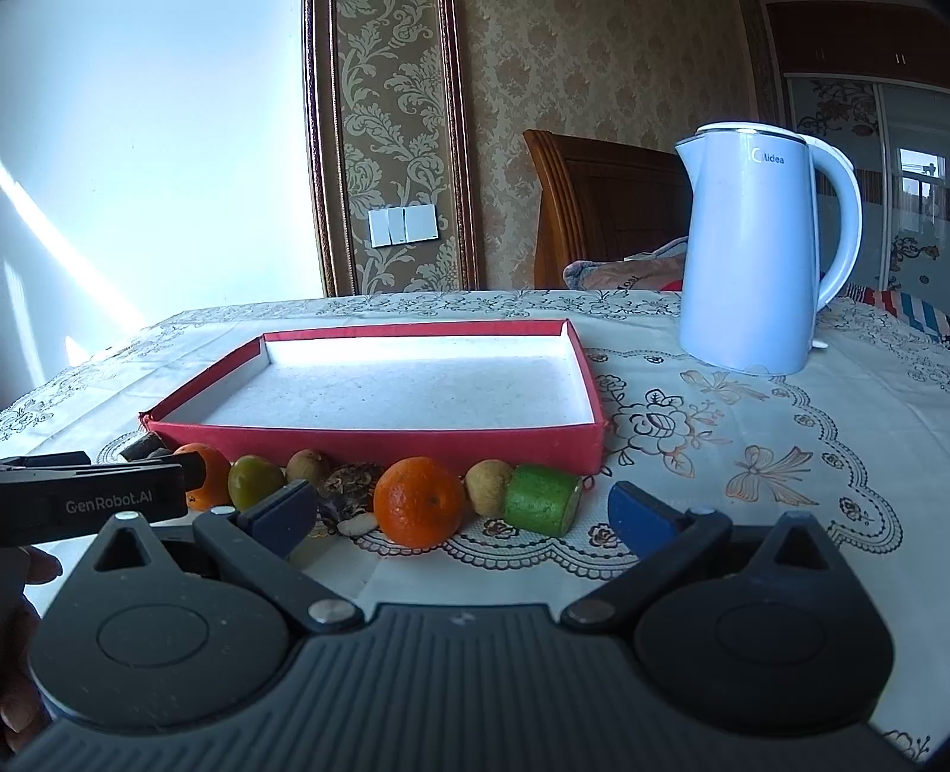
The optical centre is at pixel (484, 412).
Relative to the camera, what is the 3D location of the pale blue electric kettle? Give three values in cm along the axes x right, y forward, z up.
(25.9, 32.7, 7.5)
